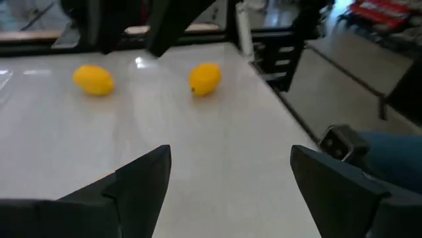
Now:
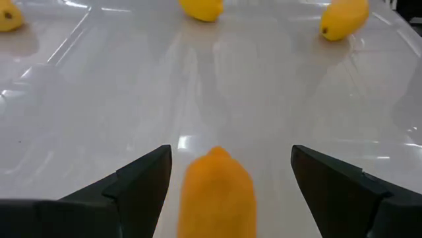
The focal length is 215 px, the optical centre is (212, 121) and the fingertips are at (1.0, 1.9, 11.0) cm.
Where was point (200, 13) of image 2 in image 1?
[95, 89]
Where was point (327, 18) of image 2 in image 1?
[192, 81]
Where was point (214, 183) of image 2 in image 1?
out of view
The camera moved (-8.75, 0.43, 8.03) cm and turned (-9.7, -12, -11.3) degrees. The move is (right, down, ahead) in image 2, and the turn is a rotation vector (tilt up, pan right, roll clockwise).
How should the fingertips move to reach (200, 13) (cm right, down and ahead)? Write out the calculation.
Match in image 1: (95, 89)
Lens distortion: small
Without the rotation = (95, 89) rotated by (9.7, 12, 11.3) degrees = (155, 37)
Shift in x = 155 - 200 = -45 px
Pixels from centre = 155 - 212 = -57 px
Depth = (focal length * move right - pixels from centre * move ahead) / shift = (215 * (-8.75) - (-57) * 8.03) / (-45) = (-1881.25 - (-457.71)) / (-45) = -1423.54 / (-45) = 31.6 cm
Right of the camera = (x - centre x) * depth / focal length = (200 - 212) * 31.6 / 215 = -1.8 cm
Down from the camera = (y - centre y) * depth / focal length = (13 - 121) * 31.6 / 215 = -15.9 cm
From the fingertips = (right, down, depth) - fingertips = (-1.8, -15.9, 31.6) - (1.0, 1.9, 11.0) = (-2.8, -17.8, 20.6) cm
Would closing now pinch that exact spot? no
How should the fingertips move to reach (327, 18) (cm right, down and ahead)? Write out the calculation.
Match in image 1: (192, 81)
Lens distortion: small
Without the rotation = (192, 81) rotated by (9.7, 12, 11.3) degrees = (250, 43)
Shift in x = 250 - 327 = -77 px
Pixels from centre = 250 - 212 = 38 px
Depth = (focal length * move right - pixels from centre * move ahead) / shift = (215 * (-8.75) - 38 * 8.03) / (-77) = (-1881.25 - 305.14) / (-77) = -2186.39 / (-77) = 28.4 cm
Right of the camera ~ 15.4 cm
Down from the camera ~ -13.7 cm
From the fingertips = (right, down, depth) - fingertips = (15.4, -13.7, 28.4) - (1.0, 1.9, 11.0) = (14.4, -15.6, 17.4) cm
Would closing now pinch that exact spot? no
